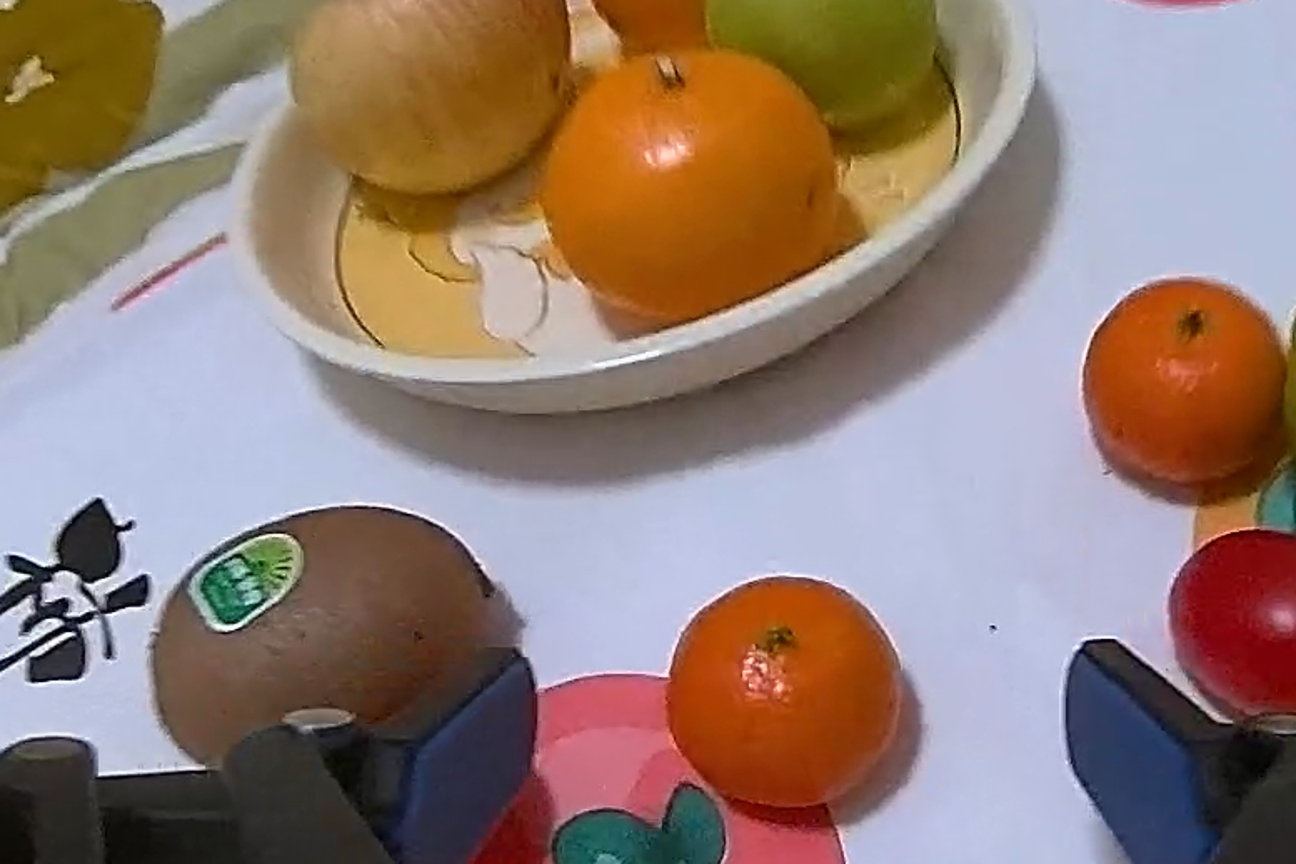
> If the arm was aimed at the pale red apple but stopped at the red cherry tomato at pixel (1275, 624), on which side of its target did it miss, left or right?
right
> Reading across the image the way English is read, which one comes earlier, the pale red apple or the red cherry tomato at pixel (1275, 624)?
the pale red apple
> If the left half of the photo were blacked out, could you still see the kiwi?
no
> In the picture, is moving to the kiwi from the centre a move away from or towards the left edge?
towards
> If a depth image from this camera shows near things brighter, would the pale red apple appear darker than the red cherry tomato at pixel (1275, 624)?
yes
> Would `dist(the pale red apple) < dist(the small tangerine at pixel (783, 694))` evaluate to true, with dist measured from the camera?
no
